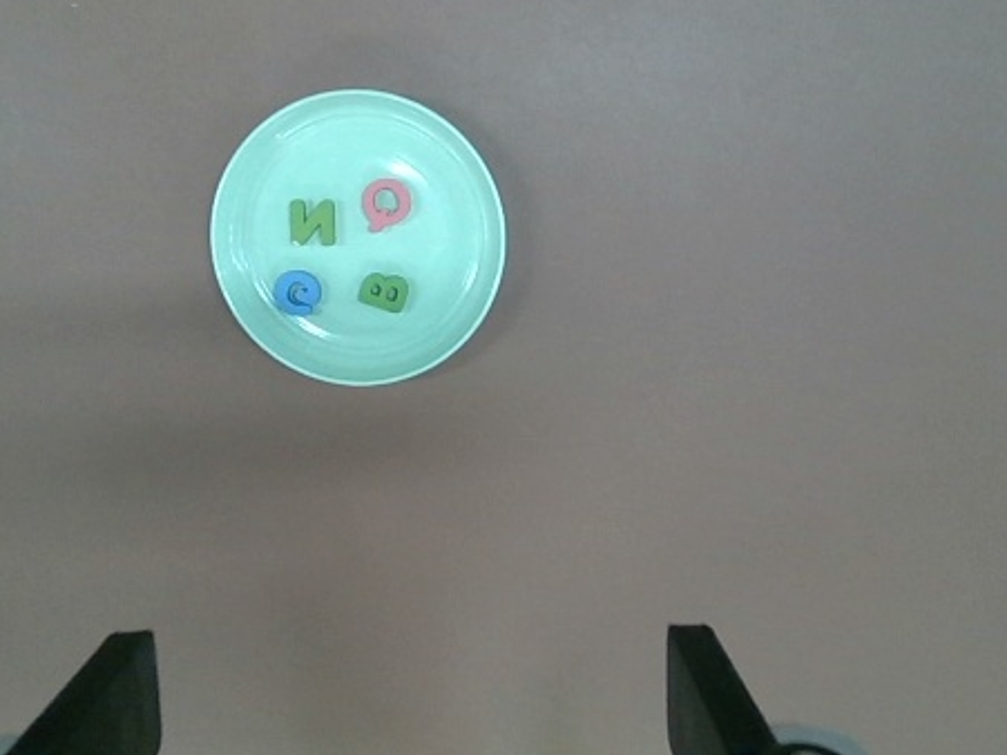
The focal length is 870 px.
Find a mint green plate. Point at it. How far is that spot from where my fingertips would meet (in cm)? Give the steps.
Where the fingertips would meet: pixel (412, 642), depth ≈ 16.4 cm
Mint green plate: pixel (358, 213), depth ≈ 59.6 cm
Forward = object depth − fingertip depth = 59.6 − 16.4 = 43.2 cm
Right of the fingertips ≈ -6.6 cm
Down from the fingertips ≈ -13.8 cm
Distance = √(forward² + right² + down²) = √(43.2² + (-6.6)² + (-13.8)²) = 45.8 cm
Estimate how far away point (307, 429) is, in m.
0.629
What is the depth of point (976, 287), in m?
0.601
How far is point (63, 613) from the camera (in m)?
0.660
